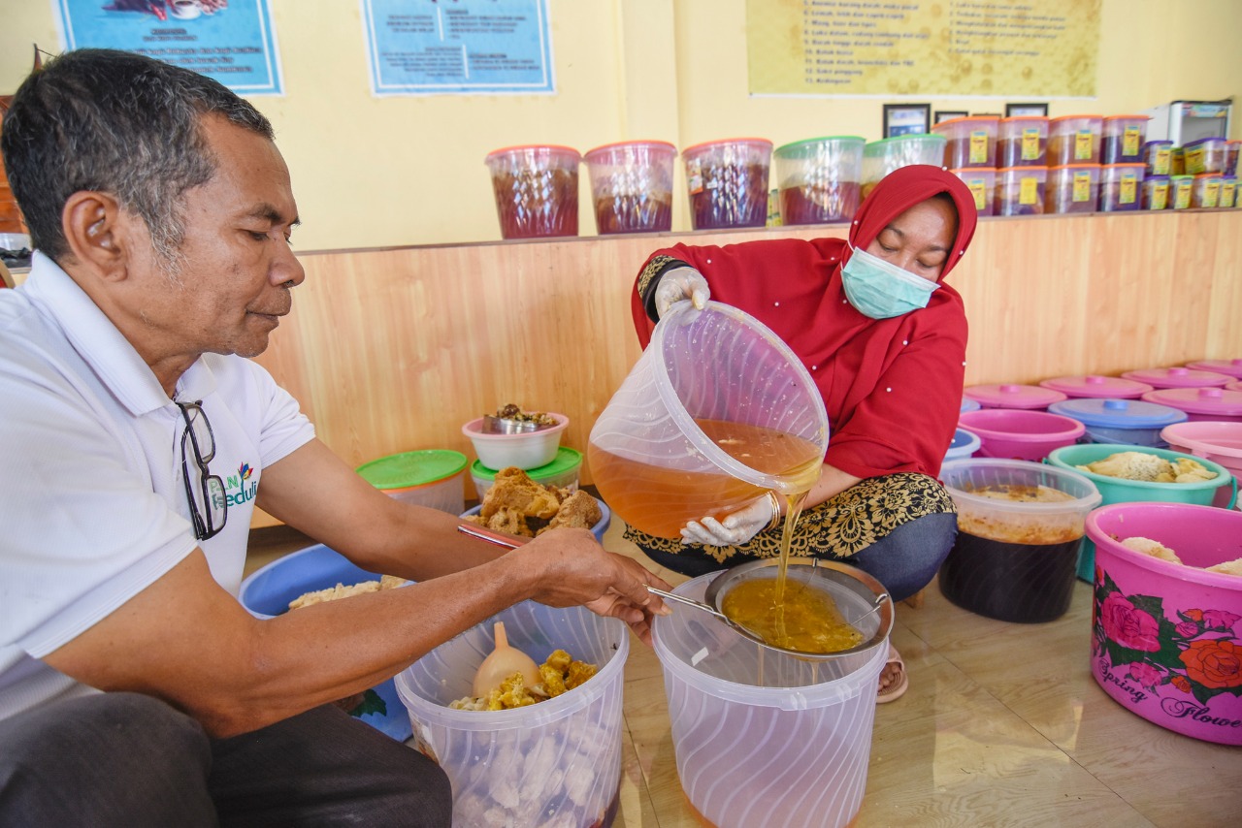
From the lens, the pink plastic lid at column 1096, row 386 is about 2359 mm away.
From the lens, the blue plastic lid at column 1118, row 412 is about 2087 mm away.
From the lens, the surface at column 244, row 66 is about 2559 mm away.
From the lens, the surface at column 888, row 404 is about 1523 mm away.
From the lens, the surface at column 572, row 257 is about 2168 mm away.
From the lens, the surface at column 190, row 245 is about 915 mm away.
